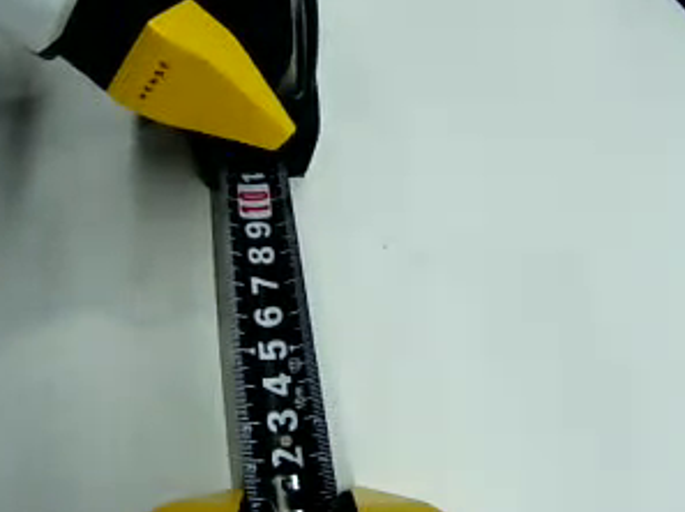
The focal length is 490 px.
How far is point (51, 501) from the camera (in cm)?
12.1
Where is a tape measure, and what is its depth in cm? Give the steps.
Position in the image: (271, 365)
Edges: (224, 358), (313, 348)
Size in the image = sqrt((313 - 224)^2 + (358 - 348)^2) = 90 px
True size: about 2.4 cm
Distance = focal length * true size / size in the image = 490 * 2.4 / 90 = 13.1 cm
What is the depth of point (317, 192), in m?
0.17
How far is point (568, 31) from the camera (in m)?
0.22
